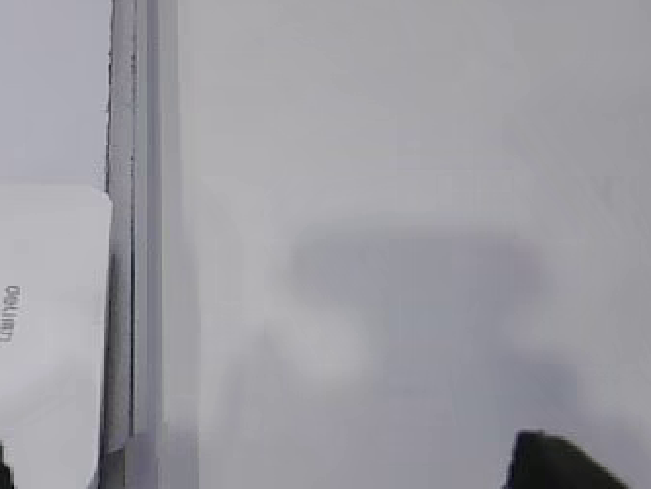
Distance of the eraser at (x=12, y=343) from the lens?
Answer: 30 cm
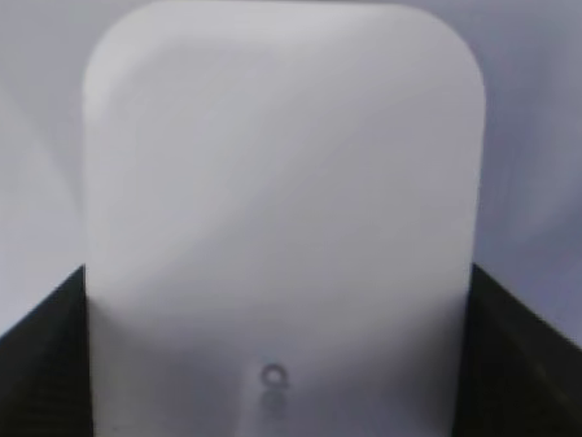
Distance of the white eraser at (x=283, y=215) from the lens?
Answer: 10 cm
